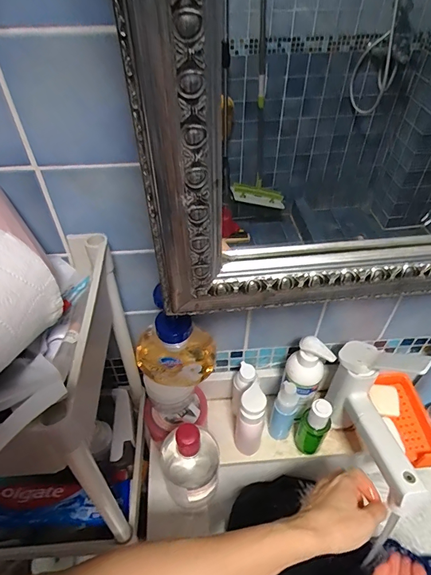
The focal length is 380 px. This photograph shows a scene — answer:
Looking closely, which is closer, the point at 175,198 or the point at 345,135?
the point at 175,198

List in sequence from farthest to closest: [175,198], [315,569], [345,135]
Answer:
[345,135] > [315,569] > [175,198]

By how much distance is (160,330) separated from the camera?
42.8cm

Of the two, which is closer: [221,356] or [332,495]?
[332,495]

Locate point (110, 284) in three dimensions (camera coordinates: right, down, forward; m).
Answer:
(-0.121, -0.004, 0.433)

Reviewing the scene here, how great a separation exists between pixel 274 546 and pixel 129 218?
1.138 feet

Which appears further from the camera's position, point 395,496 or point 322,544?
point 395,496

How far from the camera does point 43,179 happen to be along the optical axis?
332 mm

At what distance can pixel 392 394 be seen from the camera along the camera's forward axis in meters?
0.585

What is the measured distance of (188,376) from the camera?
473mm

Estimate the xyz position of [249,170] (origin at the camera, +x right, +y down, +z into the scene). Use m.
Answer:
(0.188, -0.645, 2.084)

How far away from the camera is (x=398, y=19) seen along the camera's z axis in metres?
1.676

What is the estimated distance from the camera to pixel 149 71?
14.7 centimetres

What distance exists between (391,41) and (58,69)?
1964 mm

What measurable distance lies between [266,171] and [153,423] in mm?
1813

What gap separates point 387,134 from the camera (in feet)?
6.813

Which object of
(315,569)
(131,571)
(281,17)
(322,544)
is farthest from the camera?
(281,17)

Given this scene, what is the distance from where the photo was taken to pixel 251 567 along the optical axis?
0.351 metres

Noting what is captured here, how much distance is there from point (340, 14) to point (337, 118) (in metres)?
0.454

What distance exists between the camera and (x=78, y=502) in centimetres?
44.0

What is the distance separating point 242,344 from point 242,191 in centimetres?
165.4

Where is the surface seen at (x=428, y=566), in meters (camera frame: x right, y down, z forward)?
(0.311, 0.406, 0.550)

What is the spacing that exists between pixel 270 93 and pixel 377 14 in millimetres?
547
